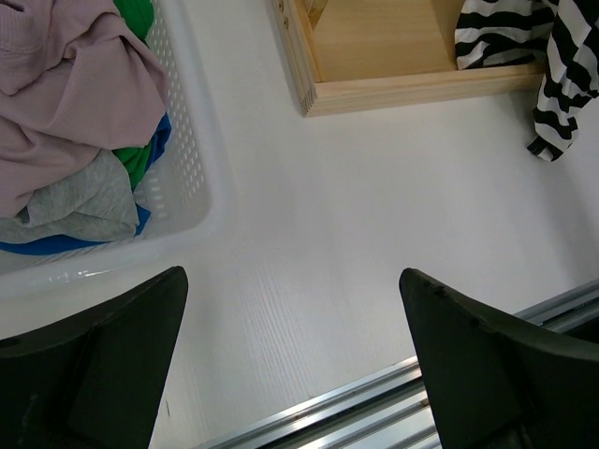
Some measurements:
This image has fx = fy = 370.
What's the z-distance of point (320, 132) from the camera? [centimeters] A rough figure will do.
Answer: approximately 44 centimeters
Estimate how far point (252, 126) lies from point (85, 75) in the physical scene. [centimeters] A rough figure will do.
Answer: approximately 20 centimeters
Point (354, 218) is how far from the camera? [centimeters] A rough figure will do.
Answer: approximately 43 centimeters
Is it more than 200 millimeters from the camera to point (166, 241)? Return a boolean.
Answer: true
